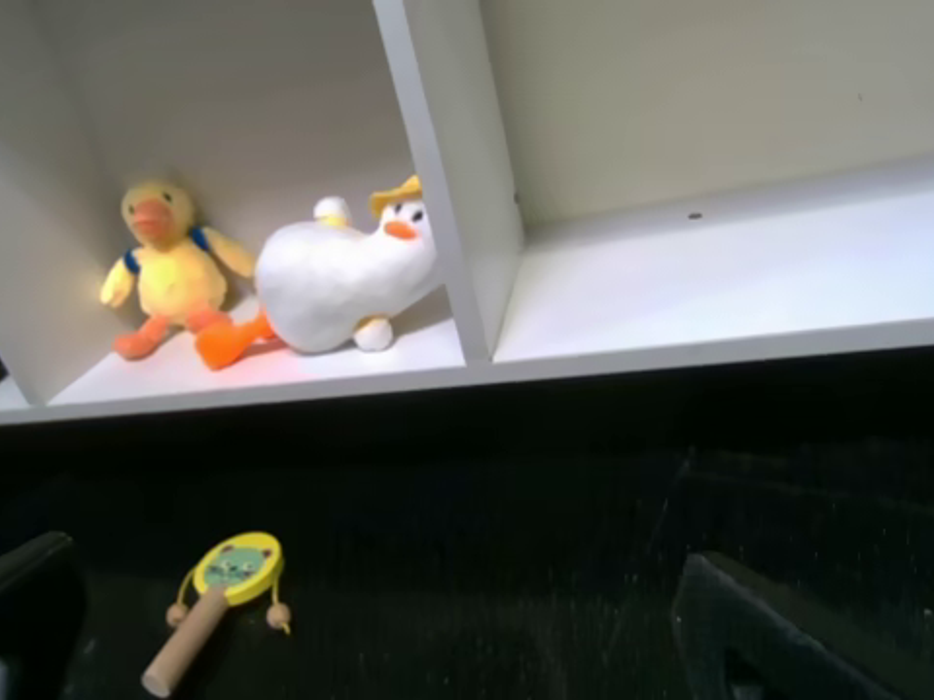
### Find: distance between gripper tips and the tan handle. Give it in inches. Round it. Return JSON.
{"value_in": 10}

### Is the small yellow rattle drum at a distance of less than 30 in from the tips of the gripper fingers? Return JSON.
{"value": true}

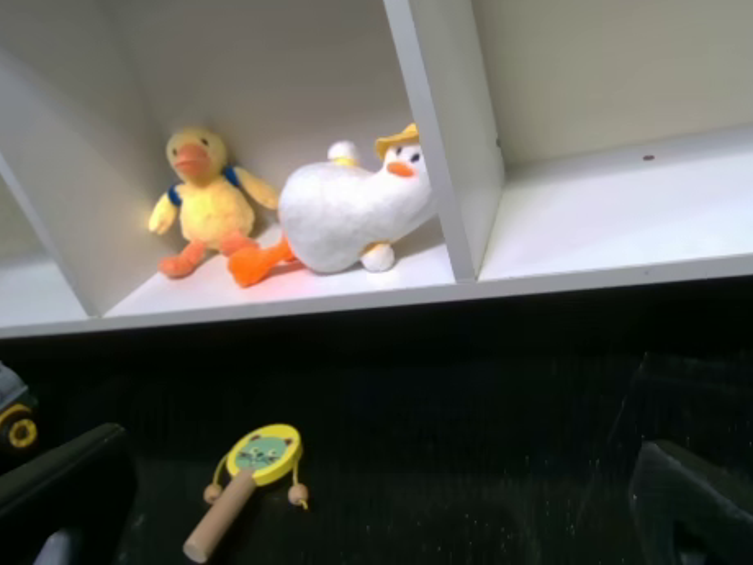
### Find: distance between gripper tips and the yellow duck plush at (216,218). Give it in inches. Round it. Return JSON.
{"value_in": 16}

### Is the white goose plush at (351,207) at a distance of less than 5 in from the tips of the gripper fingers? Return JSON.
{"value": false}

